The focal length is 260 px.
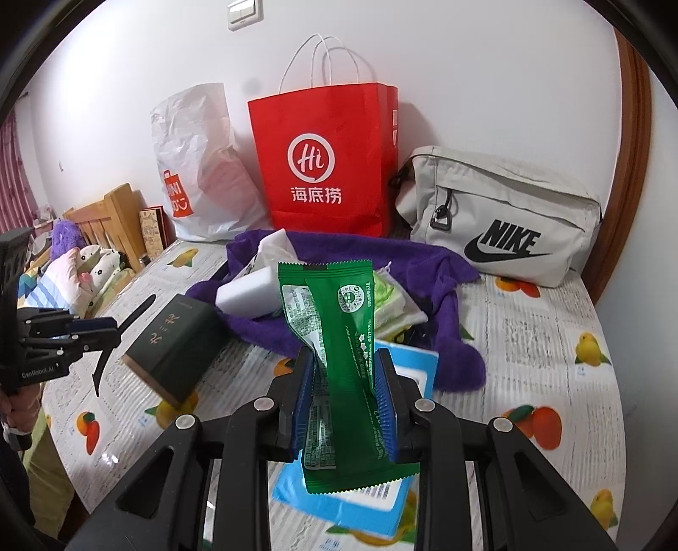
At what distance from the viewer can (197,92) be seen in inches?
11.83

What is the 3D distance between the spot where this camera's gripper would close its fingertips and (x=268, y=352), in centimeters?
19.5

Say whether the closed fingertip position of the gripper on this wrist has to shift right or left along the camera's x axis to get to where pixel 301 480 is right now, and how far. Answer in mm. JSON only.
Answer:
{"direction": "left", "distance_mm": 30}

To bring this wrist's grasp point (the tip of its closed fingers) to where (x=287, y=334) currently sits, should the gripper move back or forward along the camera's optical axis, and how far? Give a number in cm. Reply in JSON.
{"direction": "forward", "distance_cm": 13.9}

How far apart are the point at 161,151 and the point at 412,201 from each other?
48.3 cm

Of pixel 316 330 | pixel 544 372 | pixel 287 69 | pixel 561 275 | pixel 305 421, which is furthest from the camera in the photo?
pixel 287 69

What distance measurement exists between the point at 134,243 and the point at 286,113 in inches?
33.74

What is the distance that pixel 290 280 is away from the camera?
0.407ft

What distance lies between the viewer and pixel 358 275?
12.5 centimetres

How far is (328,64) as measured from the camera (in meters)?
0.359

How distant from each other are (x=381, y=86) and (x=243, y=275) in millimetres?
335

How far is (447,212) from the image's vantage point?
13.96 inches

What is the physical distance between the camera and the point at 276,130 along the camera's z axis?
367 mm

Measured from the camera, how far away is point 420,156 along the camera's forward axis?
0.347m

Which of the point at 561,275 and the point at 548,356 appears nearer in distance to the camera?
the point at 548,356

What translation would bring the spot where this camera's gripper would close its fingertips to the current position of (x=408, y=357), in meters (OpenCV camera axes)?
(0.053, 0.022, 0.083)

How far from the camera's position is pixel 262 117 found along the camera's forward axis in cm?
35.9

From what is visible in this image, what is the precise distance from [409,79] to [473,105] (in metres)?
0.123

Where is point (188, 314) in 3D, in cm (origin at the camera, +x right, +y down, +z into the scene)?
(-18.1, 3.0, 26.4)

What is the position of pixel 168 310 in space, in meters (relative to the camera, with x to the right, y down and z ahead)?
(-0.218, 0.028, 0.269)

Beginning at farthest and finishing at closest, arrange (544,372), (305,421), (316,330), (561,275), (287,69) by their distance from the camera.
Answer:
(287,69), (561,275), (544,372), (316,330), (305,421)

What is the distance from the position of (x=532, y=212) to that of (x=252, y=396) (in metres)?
0.444

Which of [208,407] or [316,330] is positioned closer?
[316,330]

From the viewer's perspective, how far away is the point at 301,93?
315mm

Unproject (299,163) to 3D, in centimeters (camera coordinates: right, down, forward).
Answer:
(-7.4, -20.7, 39.4)

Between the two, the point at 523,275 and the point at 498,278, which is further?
the point at 498,278

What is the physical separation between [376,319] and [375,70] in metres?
0.436
